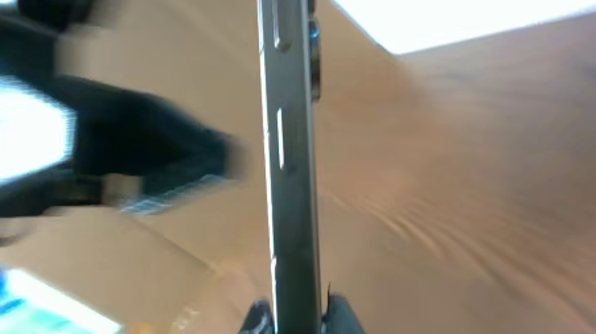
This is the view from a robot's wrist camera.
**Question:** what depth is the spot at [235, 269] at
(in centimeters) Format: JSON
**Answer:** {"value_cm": 84.5}

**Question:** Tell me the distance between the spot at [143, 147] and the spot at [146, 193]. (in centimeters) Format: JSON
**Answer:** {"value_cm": 2.4}

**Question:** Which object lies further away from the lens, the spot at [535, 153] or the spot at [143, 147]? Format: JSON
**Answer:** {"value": "spot at [535, 153]"}

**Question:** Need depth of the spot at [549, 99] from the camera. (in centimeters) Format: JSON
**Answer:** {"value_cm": 45.5}

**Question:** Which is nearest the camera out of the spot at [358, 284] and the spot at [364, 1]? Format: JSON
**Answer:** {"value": "spot at [358, 284]"}

